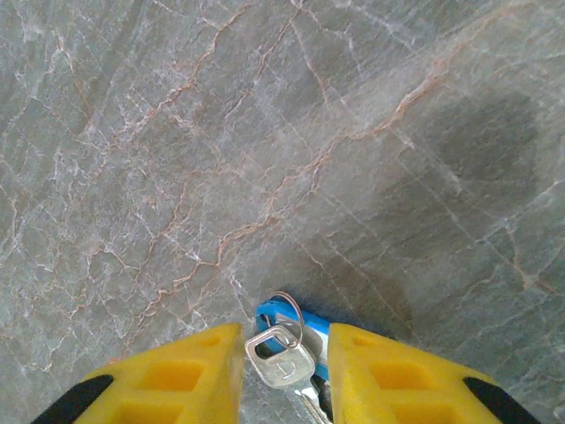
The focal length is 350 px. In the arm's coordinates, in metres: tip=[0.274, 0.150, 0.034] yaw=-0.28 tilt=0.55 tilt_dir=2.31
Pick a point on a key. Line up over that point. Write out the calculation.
Key: pixel (281, 358)
Going straight down, the gripper lands at: (312, 312)
Error right in the image ≈ -0.011 m
Error up in the image ≈ -0.020 m
Image right, in the arm's axes = (cos(yaw), sin(yaw)) = (cos(-0.28), sin(-0.28)) = (0.961, -0.276)
Image up, in the arm's axes = (-sin(yaw), cos(yaw)) = (0.276, 0.961)
Move = error right · image right + error up · image up = -0.011 · (0.961, -0.276) + (-0.020) · (0.276, 0.961) = (-0.016, -0.016) m
New position = tip + move = (0.274, 0.150) + (-0.016, -0.016) = (0.258, 0.134) m
Length of the move = √((-0.016)² + (-0.016)²) = 0.023 m
Lined up to begin with (within 0.02 m)? 0.023 ≥ 0.02, so no
